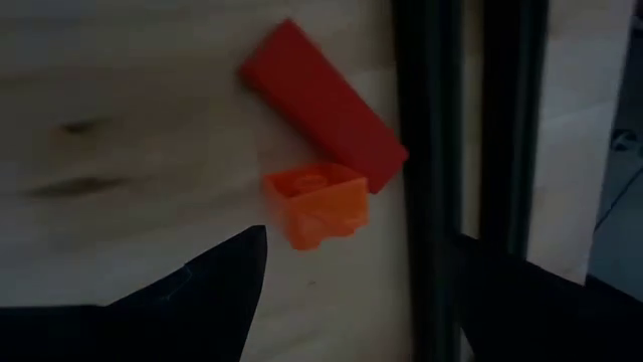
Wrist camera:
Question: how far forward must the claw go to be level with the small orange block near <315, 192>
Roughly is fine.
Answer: Approximately 1 cm.

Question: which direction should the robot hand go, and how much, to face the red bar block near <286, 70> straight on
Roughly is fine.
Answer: Correction is 2 cm left and 5 cm up.

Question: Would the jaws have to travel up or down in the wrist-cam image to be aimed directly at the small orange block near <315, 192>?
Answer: It has to go up to point at the small orange block near <315, 192>.

